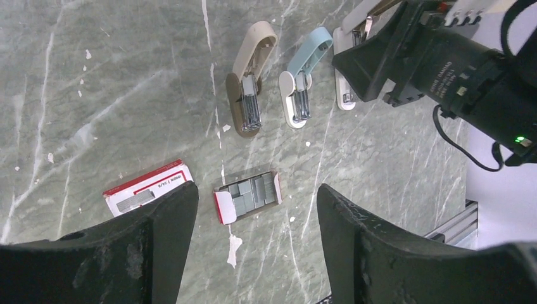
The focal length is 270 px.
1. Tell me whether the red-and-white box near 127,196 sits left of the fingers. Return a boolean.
true
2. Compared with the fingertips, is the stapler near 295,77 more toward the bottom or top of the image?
top
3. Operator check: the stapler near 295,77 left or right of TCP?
right
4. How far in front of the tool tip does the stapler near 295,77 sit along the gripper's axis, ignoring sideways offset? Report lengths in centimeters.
16.6
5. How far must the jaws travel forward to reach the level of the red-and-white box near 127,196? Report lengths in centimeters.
2.9
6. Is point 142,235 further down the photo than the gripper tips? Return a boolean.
true
